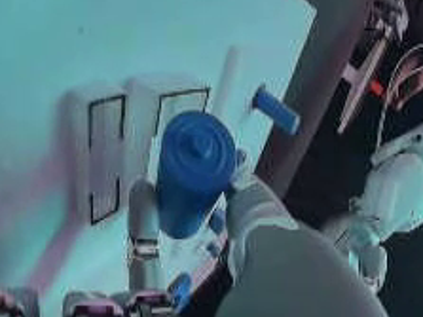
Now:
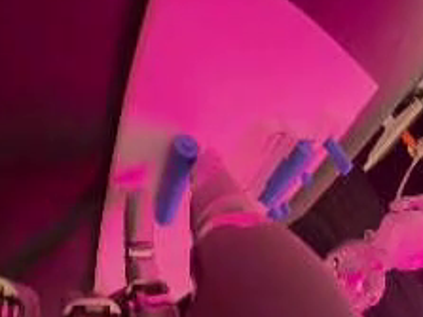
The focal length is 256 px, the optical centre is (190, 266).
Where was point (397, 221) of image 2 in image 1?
[384, 175]
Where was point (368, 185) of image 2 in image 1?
[343, 146]
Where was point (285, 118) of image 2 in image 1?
[139, 74]
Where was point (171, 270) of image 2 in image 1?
out of view
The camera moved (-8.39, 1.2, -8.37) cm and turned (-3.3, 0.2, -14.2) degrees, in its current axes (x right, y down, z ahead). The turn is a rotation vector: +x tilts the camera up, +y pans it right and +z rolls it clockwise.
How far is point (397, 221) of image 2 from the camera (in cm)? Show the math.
Same point in image 1: (384, 175)
Lens distortion: too large to triangulate
Depth by eye ≈ 39.1 cm
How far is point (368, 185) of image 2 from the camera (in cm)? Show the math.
Same point in image 1: (343, 146)
Lens distortion: too large to triangulate
Depth by eye ≈ 163.6 cm
